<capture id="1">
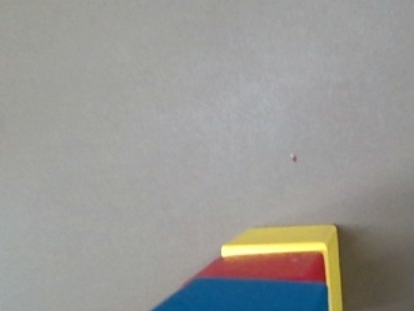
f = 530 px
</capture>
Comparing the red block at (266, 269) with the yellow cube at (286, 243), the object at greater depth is the yellow cube.
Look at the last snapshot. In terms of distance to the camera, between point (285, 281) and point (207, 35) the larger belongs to point (207, 35).
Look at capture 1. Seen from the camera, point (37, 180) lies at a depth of 34 cm.
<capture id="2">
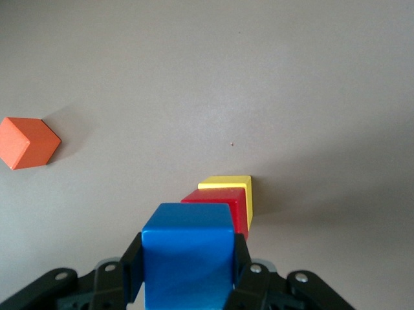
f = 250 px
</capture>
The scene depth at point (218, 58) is 29 cm.
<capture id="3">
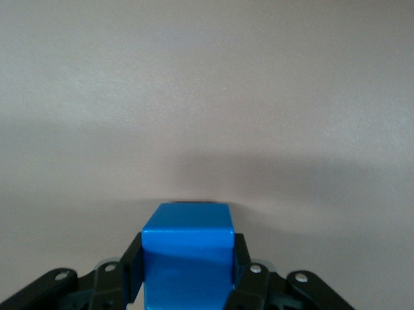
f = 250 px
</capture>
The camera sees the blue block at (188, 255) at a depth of 14 cm.
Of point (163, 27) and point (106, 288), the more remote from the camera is point (163, 27).
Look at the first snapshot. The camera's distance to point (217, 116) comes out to 29 cm.
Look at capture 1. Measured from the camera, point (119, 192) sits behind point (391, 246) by 5 cm.
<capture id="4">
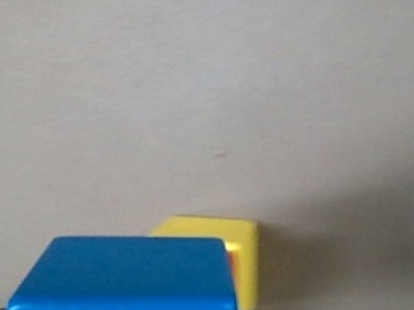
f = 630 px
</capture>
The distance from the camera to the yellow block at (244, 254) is 32 cm.
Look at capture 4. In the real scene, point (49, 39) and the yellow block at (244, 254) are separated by 17 cm, point to point.
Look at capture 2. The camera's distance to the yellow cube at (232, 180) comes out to 26 cm.
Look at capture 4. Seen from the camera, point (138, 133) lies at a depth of 36 cm.
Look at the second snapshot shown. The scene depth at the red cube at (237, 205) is 19 cm.
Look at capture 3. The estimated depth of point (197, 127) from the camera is 18 cm.
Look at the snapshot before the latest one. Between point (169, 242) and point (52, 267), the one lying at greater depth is point (52, 267).
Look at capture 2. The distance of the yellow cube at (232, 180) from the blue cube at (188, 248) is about 13 cm.
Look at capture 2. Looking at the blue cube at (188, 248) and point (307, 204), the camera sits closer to the blue cube at (188, 248).
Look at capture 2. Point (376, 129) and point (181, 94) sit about 21 cm from each other.
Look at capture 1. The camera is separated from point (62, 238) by 33 cm.
